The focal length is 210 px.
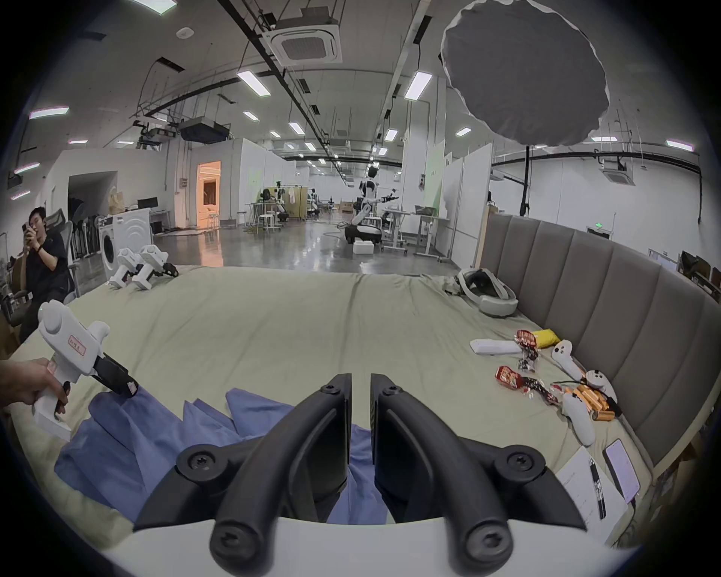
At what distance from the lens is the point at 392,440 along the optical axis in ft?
0.225

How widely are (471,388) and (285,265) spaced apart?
287.1 centimetres

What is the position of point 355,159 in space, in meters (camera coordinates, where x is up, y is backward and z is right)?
(4.283, -6.249, -0.150)

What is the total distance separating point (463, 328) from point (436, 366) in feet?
0.658

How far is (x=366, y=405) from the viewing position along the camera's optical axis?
0.316 m

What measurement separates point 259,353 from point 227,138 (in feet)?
26.395

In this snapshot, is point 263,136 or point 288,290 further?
point 263,136

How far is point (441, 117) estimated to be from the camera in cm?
450.1

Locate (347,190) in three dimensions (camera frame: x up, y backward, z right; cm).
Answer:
(315.3, -636.2, -40.9)

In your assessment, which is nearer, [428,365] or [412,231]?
[428,365]

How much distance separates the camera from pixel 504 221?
75.3cm

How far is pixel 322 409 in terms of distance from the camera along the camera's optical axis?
75mm

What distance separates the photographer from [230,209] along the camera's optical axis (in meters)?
5.804

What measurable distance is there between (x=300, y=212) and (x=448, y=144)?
16.853ft

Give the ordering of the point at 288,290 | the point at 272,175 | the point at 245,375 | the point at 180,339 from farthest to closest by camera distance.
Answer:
the point at 272,175, the point at 288,290, the point at 180,339, the point at 245,375

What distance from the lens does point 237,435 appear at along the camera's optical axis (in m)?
0.227

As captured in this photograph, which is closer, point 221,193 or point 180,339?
point 180,339

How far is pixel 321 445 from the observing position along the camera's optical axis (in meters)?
0.064

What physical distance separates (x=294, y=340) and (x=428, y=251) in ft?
12.726

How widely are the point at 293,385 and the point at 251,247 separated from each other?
4.023 metres

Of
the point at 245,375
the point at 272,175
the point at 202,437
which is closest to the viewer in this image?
the point at 202,437

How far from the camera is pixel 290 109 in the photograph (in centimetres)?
502.6

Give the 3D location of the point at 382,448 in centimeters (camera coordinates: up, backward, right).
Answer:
(-6.9, -7.5, 0.9)
